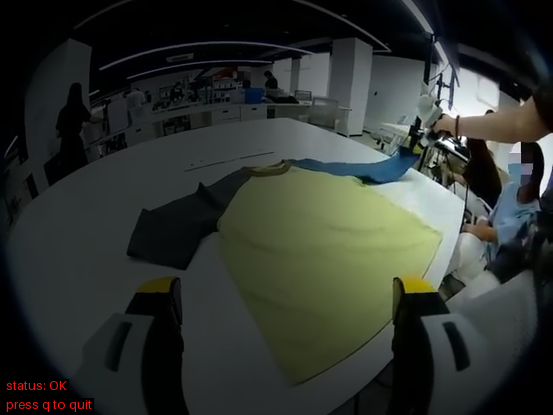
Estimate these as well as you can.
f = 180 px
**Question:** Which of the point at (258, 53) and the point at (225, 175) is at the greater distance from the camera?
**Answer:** The point at (258, 53)

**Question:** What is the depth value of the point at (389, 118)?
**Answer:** Around 12.2 ft

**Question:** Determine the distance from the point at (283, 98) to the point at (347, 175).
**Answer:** Around 8.7 ft

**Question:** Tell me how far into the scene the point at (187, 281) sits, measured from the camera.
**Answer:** Around 0.7 ft

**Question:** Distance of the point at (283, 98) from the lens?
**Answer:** Around 8.4 ft

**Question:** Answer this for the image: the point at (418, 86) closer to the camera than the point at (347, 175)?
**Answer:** No

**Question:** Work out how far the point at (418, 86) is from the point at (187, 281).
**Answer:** Around 16.3 ft

